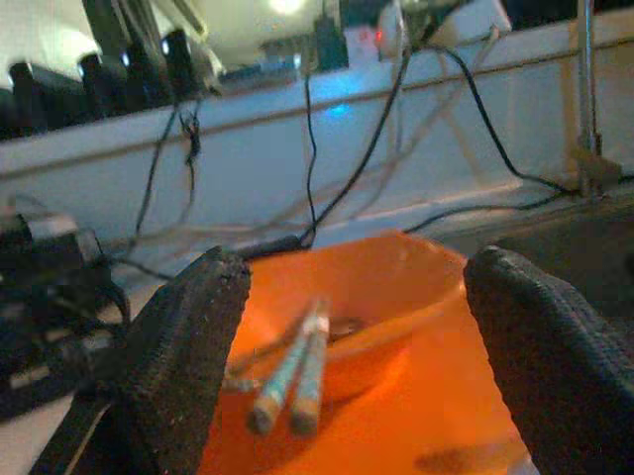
Input: Can you tell how far pixel x=51, y=189 is from the camera?
Output: 53.9 centimeters
Input: please estimate depth for pixel x=403, y=73
Output: 49.9 centimeters
Input: Tell me the distance from the camera to pixel x=567, y=201.
Output: 54.7 centimeters
Input: Does pixel x=483, y=14 appear closer to the camera than pixel x=371, y=242 in this picture? (yes/no)
Output: No
Input: If I'm looking through this camera, how far away is pixel x=308, y=184?
Output: 54.4 centimeters
